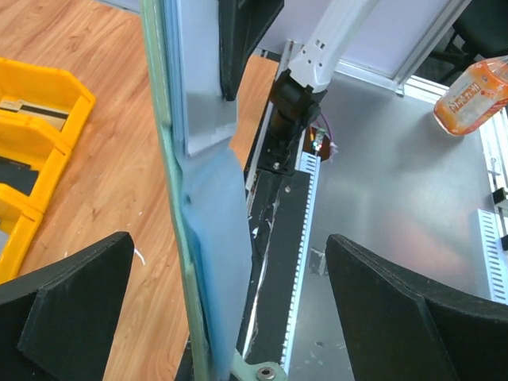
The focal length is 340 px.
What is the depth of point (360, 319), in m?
0.109
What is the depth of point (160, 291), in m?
0.500
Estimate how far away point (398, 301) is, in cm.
8.5
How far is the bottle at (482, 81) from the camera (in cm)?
69.4
